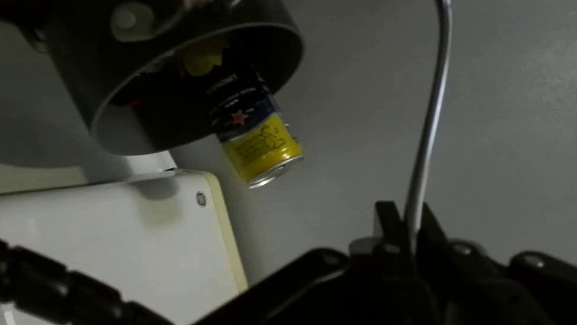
How much distance separates the camera from point <304, 149>?
a. 47.5 centimetres b. 30.2 centimetres
Answer:
a
Is the distance from the camera to point <111, 67> greater than the distance to point <508, 43>?
a. No b. Yes
Answer:
a
How far is point <280, 3> from me, looking through this camera?
a. 113.7 centimetres b. 30.4 centimetres c. 58.7 centimetres d. 15.7 centimetres
Answer:
b
Measure point <576, 150> to point <151, 281>, straight line.
a. 21.9 centimetres b. 38.8 centimetres c. 68.5 centimetres d. 121.0 centimetres
Answer:
b
Estimate depth: point <151, 281>.
a. 37.4 centimetres b. 65.8 centimetres c. 115.9 centimetres
Answer:
a
Please give distance of point <280, 3> from point <304, 149>.
a. 19.6 centimetres b. 9.0 centimetres c. 42.7 centimetres
Answer:
a
